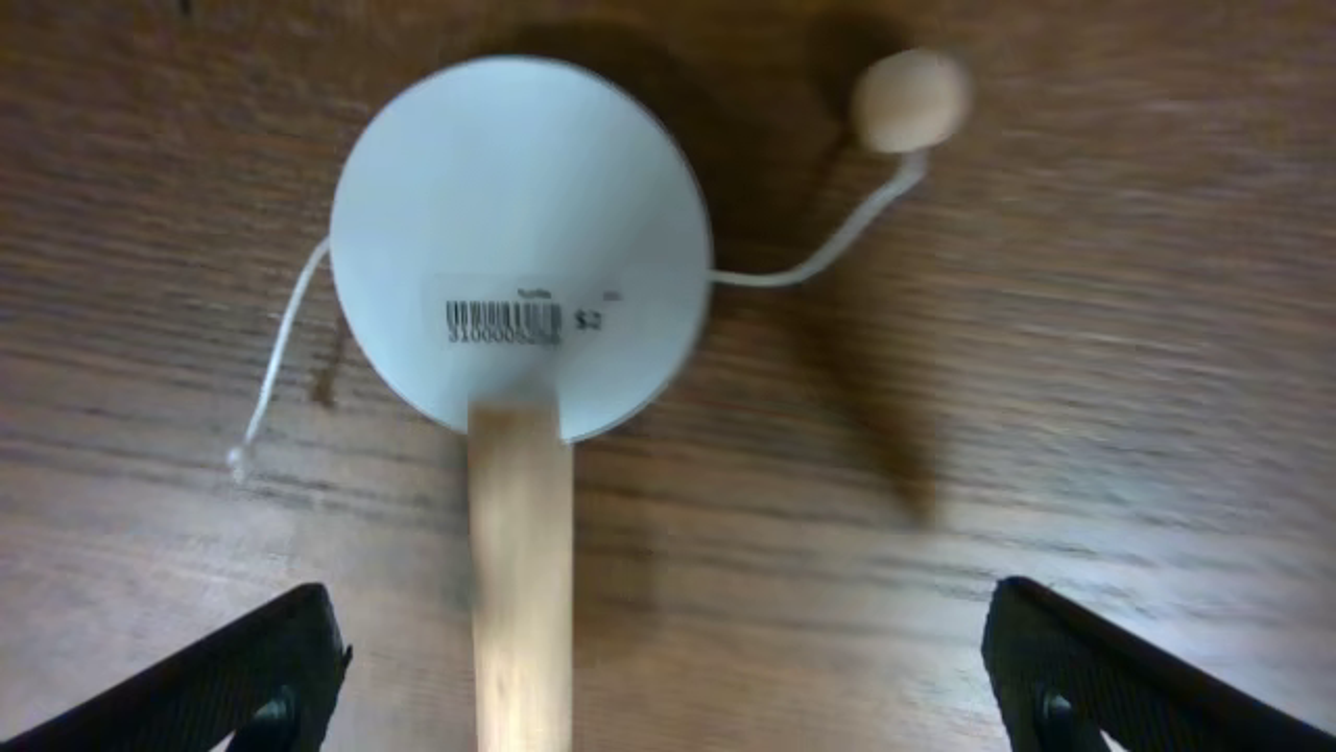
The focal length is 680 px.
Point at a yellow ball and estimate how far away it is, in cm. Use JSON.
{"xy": [911, 92], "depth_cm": 8.2}
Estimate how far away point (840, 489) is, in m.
0.109
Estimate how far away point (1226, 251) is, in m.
0.094
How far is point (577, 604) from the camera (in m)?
0.118
